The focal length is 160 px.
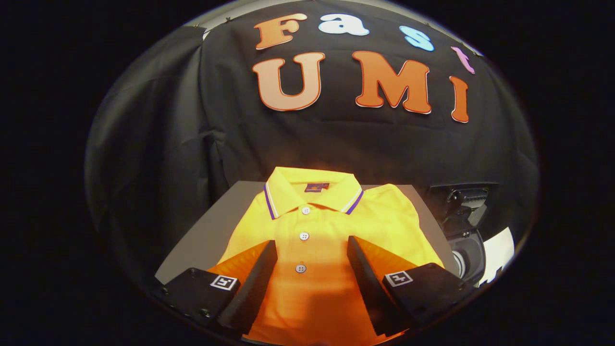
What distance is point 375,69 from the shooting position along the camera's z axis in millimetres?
475

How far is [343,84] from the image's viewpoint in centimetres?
54.8

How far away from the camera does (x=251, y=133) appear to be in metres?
0.745

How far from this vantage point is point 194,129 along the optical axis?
0.586 m

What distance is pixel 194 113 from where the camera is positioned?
555 mm

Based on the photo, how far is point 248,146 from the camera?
2.594ft

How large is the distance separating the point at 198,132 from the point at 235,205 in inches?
25.77

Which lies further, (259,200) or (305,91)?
(305,91)

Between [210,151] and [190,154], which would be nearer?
[190,154]

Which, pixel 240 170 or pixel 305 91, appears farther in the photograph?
pixel 240 170

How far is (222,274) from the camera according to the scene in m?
0.076

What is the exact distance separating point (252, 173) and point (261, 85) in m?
0.562

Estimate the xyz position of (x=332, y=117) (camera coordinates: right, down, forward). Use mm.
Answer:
(91, -313, 646)

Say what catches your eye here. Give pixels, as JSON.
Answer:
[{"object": "dark washing machine", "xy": [469, 240]}, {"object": "folded yellow polo shirt", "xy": [312, 225]}, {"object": "grey table", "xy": [202, 240]}]

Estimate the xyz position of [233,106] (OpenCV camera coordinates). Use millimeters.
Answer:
(-408, -437, 664)

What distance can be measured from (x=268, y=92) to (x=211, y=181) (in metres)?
0.614

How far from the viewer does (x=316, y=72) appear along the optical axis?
0.535m

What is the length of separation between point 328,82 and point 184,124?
0.707 metres
